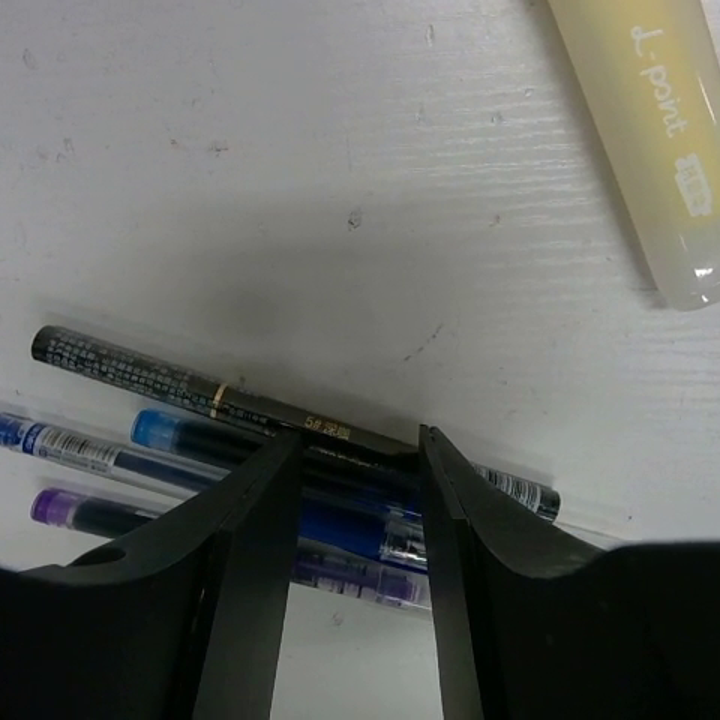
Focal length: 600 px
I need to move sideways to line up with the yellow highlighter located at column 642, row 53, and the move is 5.3 centimeters to the right.
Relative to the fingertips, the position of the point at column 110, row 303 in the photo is higher.
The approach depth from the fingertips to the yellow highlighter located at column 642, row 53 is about 3.0 centimeters.
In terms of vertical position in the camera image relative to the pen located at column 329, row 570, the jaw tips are further up.
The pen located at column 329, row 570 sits 4.7 centimeters from the gripper's fingertips.
